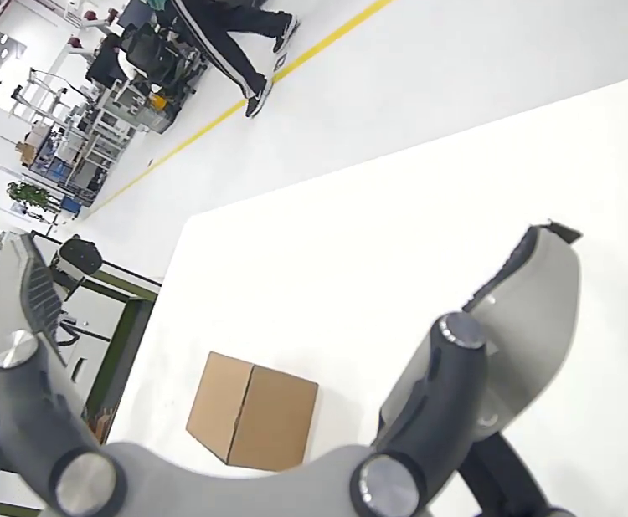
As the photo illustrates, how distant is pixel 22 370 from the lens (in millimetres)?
71

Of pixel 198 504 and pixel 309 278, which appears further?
pixel 309 278

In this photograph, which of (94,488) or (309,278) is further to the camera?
(309,278)

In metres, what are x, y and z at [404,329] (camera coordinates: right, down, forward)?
(0.076, 0.057, 0.357)

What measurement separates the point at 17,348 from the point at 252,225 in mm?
561

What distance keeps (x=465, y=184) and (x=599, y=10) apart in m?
1.019

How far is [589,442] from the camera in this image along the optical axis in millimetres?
238

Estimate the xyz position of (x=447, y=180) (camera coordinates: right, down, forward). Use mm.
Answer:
(123, -74, 375)

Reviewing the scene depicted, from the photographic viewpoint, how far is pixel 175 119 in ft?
10.523

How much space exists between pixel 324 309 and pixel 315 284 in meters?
0.038

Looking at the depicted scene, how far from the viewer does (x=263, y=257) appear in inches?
22.51

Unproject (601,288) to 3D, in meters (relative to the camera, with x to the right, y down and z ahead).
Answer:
(0.173, 0.017, 0.257)

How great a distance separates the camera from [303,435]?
39.4 centimetres

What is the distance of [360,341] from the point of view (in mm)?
389

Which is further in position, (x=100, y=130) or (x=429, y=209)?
(x=100, y=130)

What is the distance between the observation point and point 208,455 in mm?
494

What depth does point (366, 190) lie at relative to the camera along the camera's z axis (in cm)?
45.7

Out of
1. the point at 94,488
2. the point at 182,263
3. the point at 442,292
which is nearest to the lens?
the point at 94,488

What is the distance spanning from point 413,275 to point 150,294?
89.0 cm

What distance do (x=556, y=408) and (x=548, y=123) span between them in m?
0.206

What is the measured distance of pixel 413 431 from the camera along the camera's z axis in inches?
2.76

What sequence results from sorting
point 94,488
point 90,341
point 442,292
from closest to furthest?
point 94,488, point 442,292, point 90,341

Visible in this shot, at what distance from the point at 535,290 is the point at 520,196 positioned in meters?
0.260
